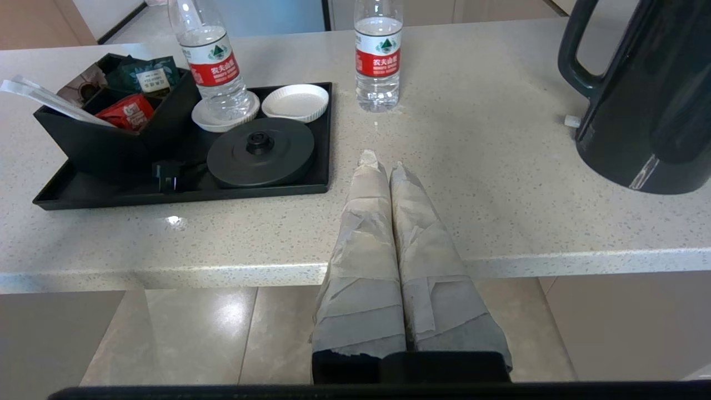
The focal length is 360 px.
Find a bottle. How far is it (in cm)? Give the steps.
Position in the image: (371, 53)
Endpoints: (356, 56), (400, 56)
Size in pixels = 400 - 356 = 44 px
Actual size ≈ 5.8 cm
Distance from the camera = focal length × actual size / size in pixels = 360 × 5.8 / 44 = 47.5 cm
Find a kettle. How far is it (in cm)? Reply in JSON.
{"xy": [642, 135], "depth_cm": 36.3}
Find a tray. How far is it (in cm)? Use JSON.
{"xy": [75, 190], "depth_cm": 43.4}
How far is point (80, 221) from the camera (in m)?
0.398
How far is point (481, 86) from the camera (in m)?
0.557
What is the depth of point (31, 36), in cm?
211.9
